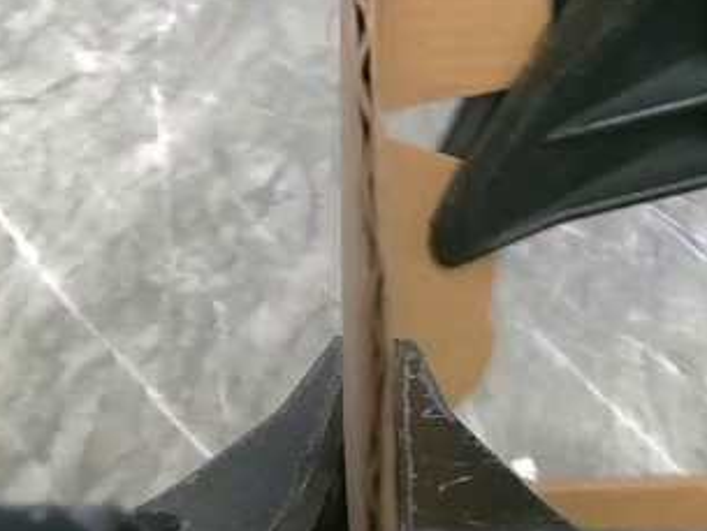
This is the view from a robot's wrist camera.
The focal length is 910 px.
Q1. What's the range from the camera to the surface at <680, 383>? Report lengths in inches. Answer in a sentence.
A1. From the viewpoint of this photo, the surface at <680, 383> is 13.6 in away.

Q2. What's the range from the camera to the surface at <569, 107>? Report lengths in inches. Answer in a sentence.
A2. From the viewpoint of this photo, the surface at <569, 107> is 7.0 in away.

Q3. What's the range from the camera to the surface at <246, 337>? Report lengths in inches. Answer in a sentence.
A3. From the viewpoint of this photo, the surface at <246, 337> is 12.3 in away.

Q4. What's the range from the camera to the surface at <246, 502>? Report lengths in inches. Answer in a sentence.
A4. From the viewpoint of this photo, the surface at <246, 502> is 3.2 in away.

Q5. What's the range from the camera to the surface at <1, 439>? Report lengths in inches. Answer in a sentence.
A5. From the viewpoint of this photo, the surface at <1, 439> is 10.7 in away.

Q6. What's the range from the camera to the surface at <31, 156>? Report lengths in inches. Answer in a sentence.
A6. From the viewpoint of this photo, the surface at <31, 156> is 13.2 in away.

